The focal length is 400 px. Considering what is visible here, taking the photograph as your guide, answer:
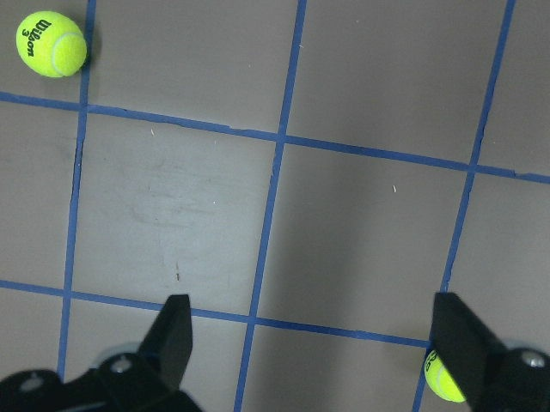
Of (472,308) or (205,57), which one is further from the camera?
(472,308)

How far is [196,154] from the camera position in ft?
1.605

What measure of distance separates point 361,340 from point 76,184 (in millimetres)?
412

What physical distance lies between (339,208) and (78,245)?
33.0 centimetres

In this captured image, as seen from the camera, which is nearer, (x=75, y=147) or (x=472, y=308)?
(x=75, y=147)

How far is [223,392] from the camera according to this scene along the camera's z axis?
53.8cm

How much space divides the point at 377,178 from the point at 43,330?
0.472 metres

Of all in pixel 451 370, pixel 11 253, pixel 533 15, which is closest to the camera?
pixel 451 370

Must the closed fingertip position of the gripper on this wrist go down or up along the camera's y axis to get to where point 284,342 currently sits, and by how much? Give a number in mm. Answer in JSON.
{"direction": "down", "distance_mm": 142}

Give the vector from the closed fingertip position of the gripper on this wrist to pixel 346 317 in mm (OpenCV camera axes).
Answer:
(73, 109, 366)

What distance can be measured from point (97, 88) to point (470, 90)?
445mm

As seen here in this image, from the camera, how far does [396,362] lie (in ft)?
1.757

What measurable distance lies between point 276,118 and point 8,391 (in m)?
0.425

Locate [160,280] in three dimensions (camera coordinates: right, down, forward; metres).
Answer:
(-0.155, 0.097, 0.513)

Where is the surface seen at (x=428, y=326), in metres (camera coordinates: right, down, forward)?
(0.193, 0.161, 0.529)

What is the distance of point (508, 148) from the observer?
0.495 metres

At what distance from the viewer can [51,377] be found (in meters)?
0.095

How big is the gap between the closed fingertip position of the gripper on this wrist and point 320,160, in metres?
0.348

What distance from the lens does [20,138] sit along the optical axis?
1.583 ft

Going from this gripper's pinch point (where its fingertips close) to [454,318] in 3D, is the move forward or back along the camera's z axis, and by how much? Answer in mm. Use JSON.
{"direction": "back", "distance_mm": 34}

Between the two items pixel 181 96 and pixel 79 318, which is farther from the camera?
pixel 79 318

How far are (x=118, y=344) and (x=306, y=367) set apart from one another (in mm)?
249

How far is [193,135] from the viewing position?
486 millimetres

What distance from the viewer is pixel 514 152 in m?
0.496

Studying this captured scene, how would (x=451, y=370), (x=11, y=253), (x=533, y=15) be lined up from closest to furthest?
(x=451, y=370) < (x=533, y=15) < (x=11, y=253)

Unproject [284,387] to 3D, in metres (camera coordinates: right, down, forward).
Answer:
(0.004, 0.246, 0.539)

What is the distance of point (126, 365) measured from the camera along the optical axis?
0.323ft
